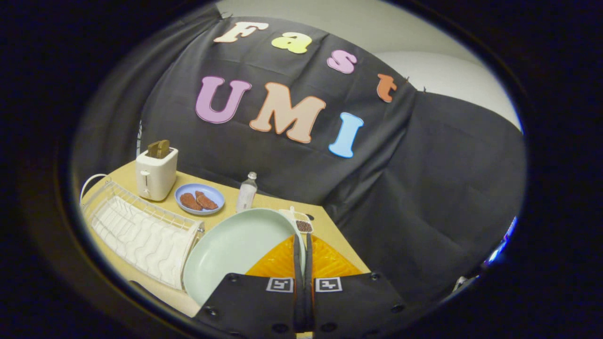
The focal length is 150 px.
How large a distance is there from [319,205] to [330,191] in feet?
0.441

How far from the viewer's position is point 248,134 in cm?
78.5

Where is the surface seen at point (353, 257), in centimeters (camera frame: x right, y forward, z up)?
(21.1, 54.7, -40.0)

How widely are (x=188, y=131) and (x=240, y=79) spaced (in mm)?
450

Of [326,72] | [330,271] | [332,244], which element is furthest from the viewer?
[326,72]

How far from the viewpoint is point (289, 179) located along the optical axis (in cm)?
93.1

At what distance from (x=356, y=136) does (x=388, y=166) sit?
15.88 inches

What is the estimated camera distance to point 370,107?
0.896 m

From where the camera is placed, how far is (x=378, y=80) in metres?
0.839

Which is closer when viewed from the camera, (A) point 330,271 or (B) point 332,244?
(A) point 330,271

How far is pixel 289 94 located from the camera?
75.7 centimetres

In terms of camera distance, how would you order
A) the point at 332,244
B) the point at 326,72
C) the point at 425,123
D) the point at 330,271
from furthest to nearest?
the point at 425,123 → the point at 326,72 → the point at 332,244 → the point at 330,271

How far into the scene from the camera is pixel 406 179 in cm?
92.9

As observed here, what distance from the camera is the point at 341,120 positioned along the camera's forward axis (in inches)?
34.84

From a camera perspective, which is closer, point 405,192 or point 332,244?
point 332,244

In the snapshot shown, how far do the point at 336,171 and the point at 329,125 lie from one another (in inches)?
13.17

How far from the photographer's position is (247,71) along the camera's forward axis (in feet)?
2.099

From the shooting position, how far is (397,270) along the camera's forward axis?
27.81 inches

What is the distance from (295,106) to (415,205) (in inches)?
41.13

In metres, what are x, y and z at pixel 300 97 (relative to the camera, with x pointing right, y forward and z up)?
(-0.016, 0.778, 0.515)

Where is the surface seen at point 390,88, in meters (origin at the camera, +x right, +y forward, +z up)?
(0.682, 0.879, 0.788)

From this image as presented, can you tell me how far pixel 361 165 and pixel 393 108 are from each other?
60.5 centimetres

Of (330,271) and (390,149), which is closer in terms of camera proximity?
(330,271)
